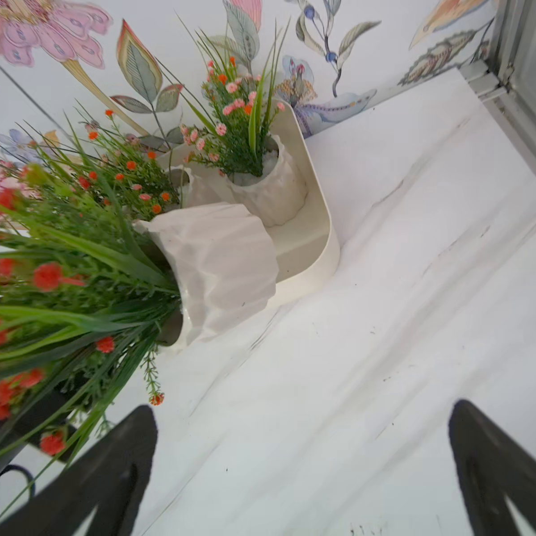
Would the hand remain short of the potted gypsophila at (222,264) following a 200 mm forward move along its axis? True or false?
False
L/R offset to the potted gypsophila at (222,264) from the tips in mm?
left: 50
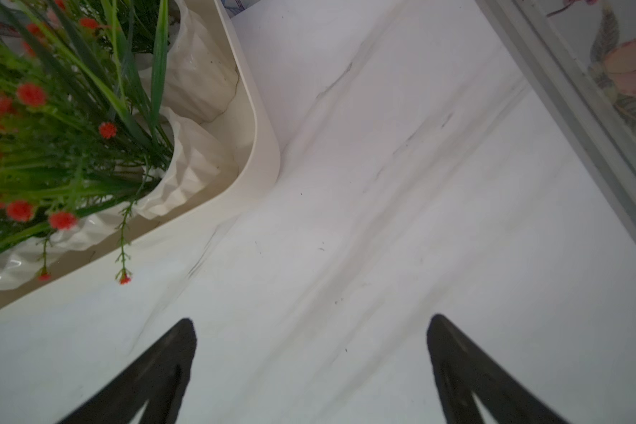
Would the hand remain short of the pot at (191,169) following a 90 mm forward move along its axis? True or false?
True
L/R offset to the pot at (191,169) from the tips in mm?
left: 98
